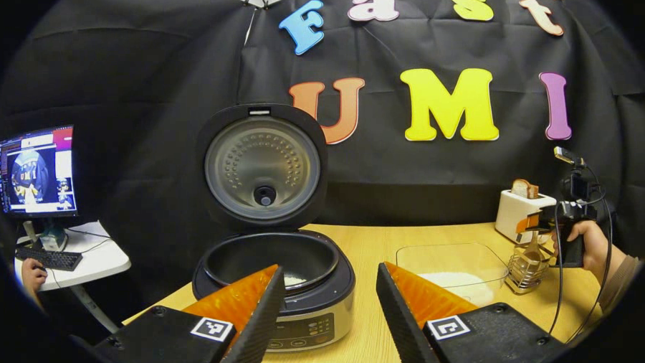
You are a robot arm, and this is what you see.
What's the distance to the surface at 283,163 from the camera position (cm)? I'd say 38 centimetres.
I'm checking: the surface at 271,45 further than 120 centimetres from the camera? no
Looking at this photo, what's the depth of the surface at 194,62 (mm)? The surface at 194,62 sits about 747 millimetres away.
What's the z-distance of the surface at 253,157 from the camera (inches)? Estimated at 14 inches.
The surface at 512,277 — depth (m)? I'd say 0.31 metres.
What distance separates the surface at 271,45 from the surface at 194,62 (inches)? About 15 inches.
